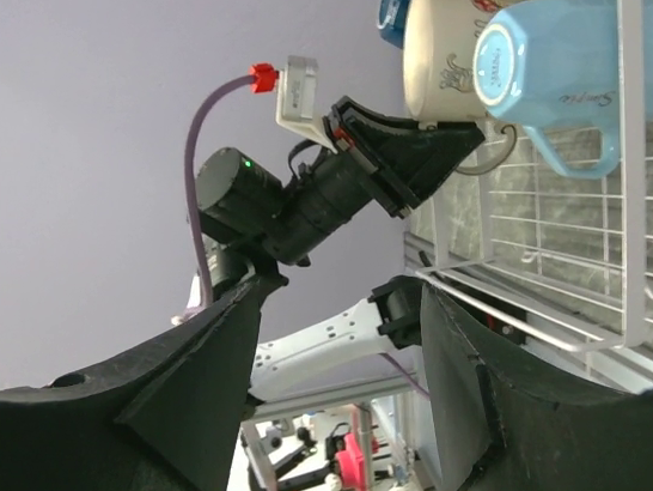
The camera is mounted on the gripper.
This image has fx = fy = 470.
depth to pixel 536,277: 50 cm.
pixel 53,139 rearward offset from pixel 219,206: 39 cm.
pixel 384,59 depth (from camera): 83 cm.
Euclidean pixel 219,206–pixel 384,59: 58 cm.
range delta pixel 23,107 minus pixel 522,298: 21 cm.
